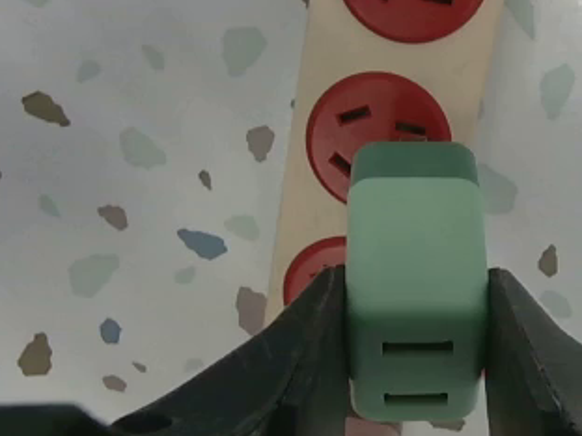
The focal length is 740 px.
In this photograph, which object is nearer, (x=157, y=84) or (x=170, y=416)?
(x=170, y=416)

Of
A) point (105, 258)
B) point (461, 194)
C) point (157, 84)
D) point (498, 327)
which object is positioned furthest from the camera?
point (105, 258)

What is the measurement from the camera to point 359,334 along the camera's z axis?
0.131m

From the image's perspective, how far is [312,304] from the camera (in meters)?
0.121

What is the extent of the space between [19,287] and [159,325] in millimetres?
49

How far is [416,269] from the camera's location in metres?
0.131

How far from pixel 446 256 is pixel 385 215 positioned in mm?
15

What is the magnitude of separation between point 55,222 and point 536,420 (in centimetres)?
20.5

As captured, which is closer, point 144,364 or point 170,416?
point 170,416

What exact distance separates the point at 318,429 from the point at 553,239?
0.455 feet

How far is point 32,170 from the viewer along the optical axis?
0.246m

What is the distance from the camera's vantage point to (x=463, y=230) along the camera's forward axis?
0.135m

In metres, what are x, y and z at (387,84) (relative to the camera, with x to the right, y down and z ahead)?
(0.023, -0.032, 0.177)

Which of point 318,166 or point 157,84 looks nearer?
point 318,166

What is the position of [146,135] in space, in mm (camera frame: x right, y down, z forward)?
(-42, -25, 232)

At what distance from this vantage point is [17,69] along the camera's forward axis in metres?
0.234

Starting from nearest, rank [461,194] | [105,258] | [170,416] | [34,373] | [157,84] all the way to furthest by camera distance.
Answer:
[170,416], [461,194], [157,84], [105,258], [34,373]

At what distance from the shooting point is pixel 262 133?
222 millimetres

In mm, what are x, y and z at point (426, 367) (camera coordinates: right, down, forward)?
(25, 27, 132)

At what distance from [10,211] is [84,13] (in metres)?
0.071

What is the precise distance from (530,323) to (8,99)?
0.186m

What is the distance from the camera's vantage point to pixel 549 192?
20.6cm

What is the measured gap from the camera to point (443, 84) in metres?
0.174
